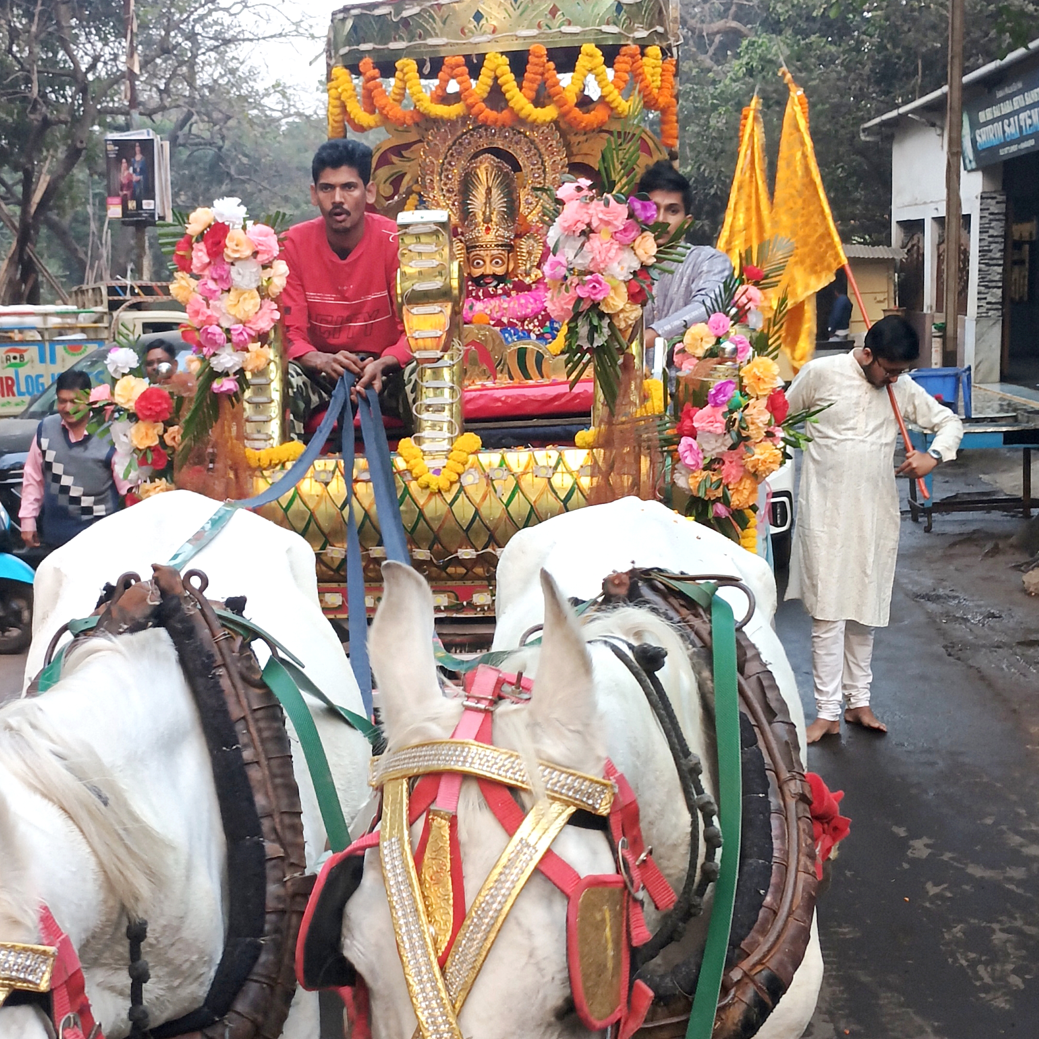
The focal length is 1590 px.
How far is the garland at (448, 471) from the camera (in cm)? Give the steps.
Edges: (397, 448), (481, 448)
Physical span ≈ 21.0 cm
Span in the image = 481 - 397 = 84 px
Distance from the camera = focal length · physical span / span in the image = 1590 · 21.0 / 84 = 397.5 cm
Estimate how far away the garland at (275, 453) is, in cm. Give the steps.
Edges: (245, 458), (305, 449)
Physical span ≈ 15.4 cm
Span in the image = √((305 - 245)² + (458 - 449)²) = 61 px
Distance from the camera = focal length · physical span / span in the image = 1590 · 15.4 / 61 = 401.4 cm
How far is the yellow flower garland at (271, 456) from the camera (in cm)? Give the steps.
Edges: (246, 460), (306, 449)
Physical span ≈ 15.5 cm
Span in the image = √((306 - 246)² + (460 - 449)²) = 61 px
Distance from the camera = focal length · physical span / span in the image = 1590 · 15.5 / 61 = 404.0 cm
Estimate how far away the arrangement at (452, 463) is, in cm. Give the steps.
Edges: (397, 448), (480, 448)
Physical span ≈ 21.0 cm
Span in the image = 480 - 397 = 83 px
Distance from the camera = focal length · physical span / span in the image = 1590 · 21.0 / 83 = 402.3 cm
